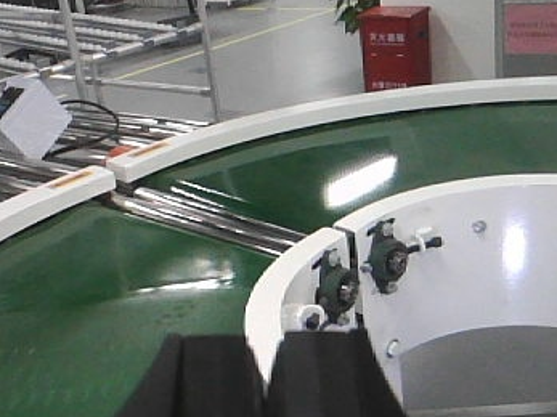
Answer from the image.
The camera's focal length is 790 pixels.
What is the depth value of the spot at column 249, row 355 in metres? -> 0.12 m from the camera.
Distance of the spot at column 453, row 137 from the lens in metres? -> Depth: 1.39 m.
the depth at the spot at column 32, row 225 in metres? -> Estimated at 1.23 m.
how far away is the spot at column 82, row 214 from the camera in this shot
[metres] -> About 1.26 m from the camera.
